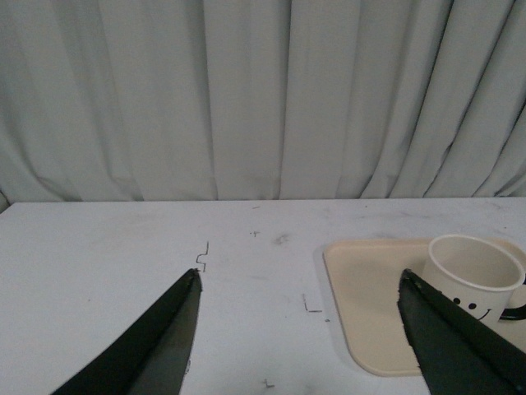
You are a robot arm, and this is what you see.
In the wrist view, the vertical jog that puts the tool tip in line with the plate located at (x=366, y=284) is 25 centimetres down.
In the photo, the plate located at (x=366, y=284) is found to the right of the gripper.
